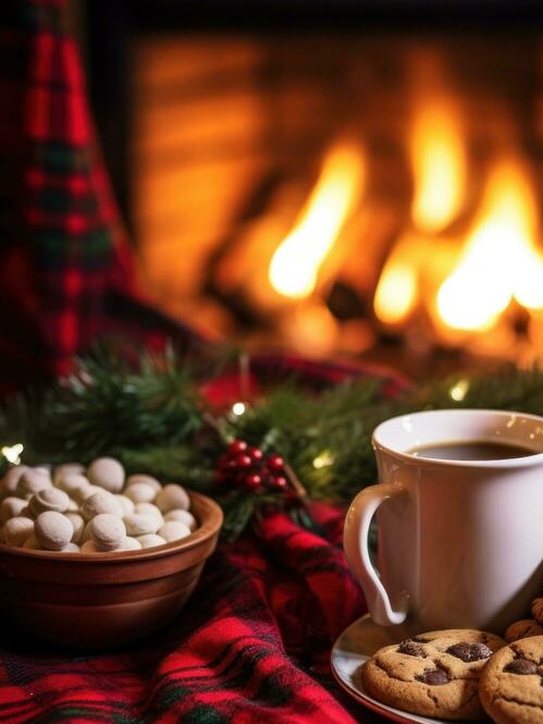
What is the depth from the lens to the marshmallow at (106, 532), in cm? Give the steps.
Opposite edges: (106, 513), (106, 552)
Physical size across the view ≈ 2.3 cm
Size in the image = 552 - 513 = 39 px
Focal length ≈ 1110 px
Distance from the camera = focal length × physical size / size in the image = 1110 × 2.3 / 39 = 65.5 cm
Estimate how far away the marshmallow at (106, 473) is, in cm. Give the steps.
Opposite edges: (86, 474), (125, 474)
Physical size across the view ≈ 2.6 cm
Size in the image = 125 - 86 = 39 px
Distance from the camera = focal length × physical size / size in the image = 1110 × 2.6 / 39 = 74.0 cm
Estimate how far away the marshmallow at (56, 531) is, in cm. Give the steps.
Opposite edges: (53, 511), (53, 552)
Physical size across the view ≈ 2.4 cm
Size in the image = 552 - 511 = 41 px
Distance from the camera = focal length × physical size / size in the image = 1110 × 2.4 / 41 = 65.0 cm
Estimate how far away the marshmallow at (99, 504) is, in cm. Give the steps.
Opposite edges: (81, 507), (123, 507)
Physical size across the view ≈ 2.5 cm
Size in the image = 123 - 81 = 42 px
Distance from the camera = focal length × physical size / size in the image = 1110 × 2.5 / 42 = 66.1 cm
